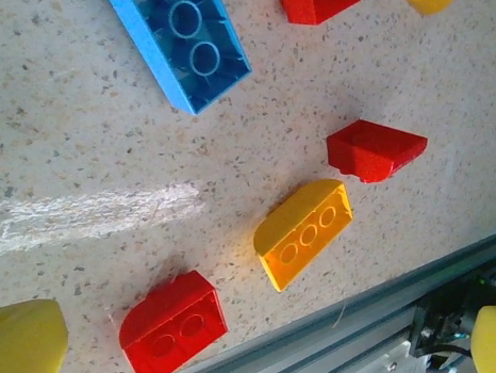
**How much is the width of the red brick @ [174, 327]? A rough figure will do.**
5 cm

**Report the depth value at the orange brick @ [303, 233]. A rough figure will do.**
23 cm

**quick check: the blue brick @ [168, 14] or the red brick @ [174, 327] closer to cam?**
the blue brick

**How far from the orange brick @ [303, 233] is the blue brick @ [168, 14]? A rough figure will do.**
14 cm

